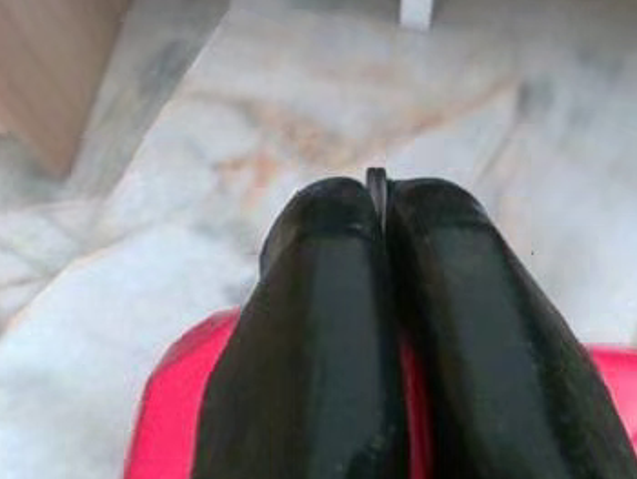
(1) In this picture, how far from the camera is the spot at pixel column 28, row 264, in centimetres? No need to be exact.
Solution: 80
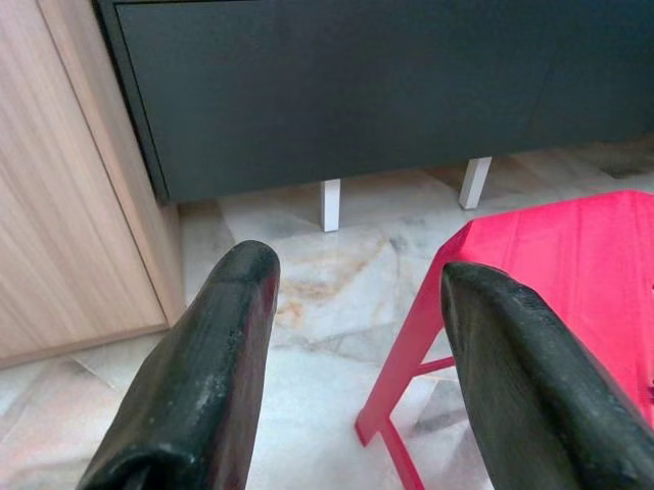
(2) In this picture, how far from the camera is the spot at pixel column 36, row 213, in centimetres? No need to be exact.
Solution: 51
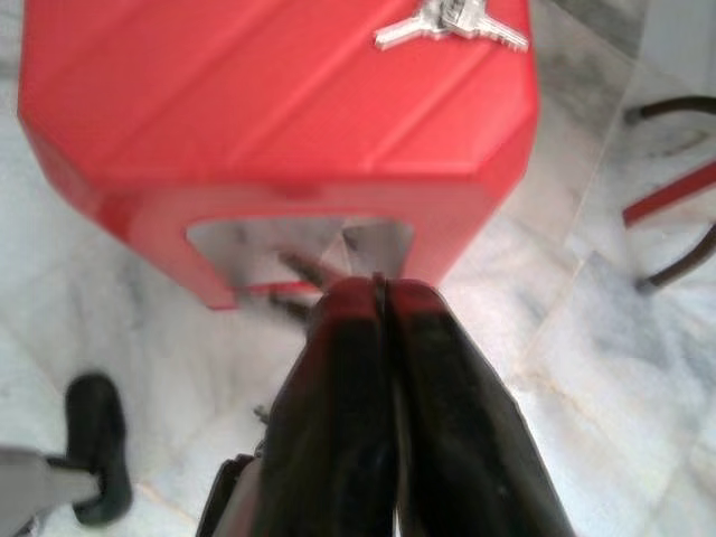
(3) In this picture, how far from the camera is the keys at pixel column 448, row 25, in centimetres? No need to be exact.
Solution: 23
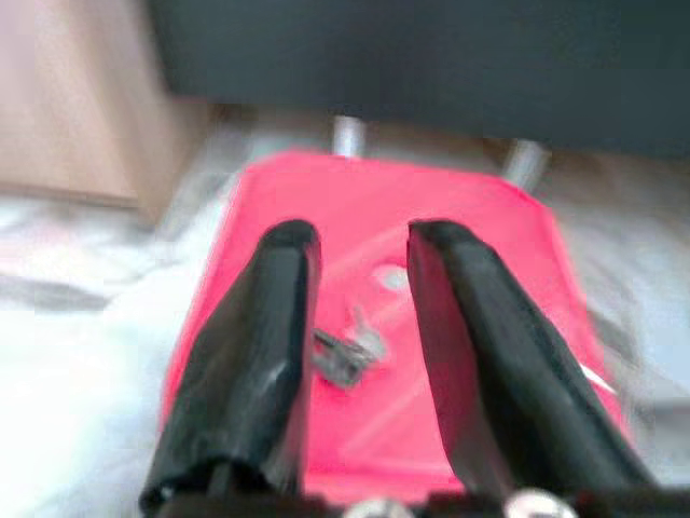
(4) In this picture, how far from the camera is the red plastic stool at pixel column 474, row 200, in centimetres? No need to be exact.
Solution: 37
